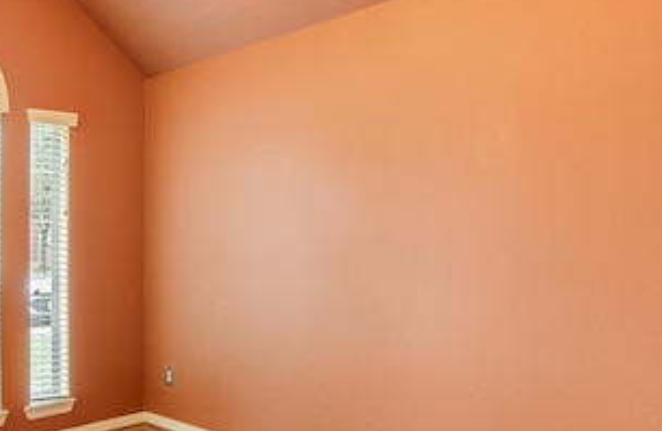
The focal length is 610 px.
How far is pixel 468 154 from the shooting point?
304 cm

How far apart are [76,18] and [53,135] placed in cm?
82

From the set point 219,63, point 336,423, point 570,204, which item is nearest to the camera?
point 570,204

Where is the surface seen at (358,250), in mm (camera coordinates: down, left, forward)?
(189, -113, 3329)

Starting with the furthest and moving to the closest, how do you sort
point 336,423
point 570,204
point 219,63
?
point 219,63
point 336,423
point 570,204

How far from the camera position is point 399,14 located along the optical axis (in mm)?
3254

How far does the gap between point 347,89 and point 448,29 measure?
585 mm

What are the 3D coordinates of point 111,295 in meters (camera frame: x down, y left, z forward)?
(0.56, 1.55, 4.02)

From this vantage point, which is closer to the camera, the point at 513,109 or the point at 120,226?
the point at 513,109

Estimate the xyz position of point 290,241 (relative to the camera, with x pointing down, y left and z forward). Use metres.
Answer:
(0.16, 0.26, 3.58)

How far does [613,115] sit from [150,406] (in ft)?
10.9

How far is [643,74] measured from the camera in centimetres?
269

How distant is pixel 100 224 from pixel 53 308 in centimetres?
67

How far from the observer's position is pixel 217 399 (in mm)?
3850

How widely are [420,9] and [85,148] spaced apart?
7.30 feet

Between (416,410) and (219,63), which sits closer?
(416,410)

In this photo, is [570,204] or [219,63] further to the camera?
[219,63]

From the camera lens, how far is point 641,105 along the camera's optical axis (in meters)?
2.69

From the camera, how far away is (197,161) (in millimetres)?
4041

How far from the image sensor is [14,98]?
3438mm

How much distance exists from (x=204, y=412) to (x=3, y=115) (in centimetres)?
230

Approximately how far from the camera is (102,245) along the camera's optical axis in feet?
13.0

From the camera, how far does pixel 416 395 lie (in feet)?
10.2
